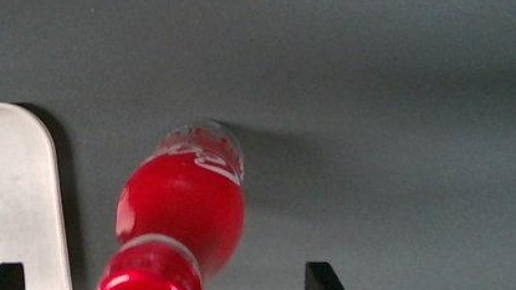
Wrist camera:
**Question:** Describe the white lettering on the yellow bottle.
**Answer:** The bottle is red, with white cursive lettering.

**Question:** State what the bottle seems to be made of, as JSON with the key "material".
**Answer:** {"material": "plastic"}

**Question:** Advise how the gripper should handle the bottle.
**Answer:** Grip it gently around its body.

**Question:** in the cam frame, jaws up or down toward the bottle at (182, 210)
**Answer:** up

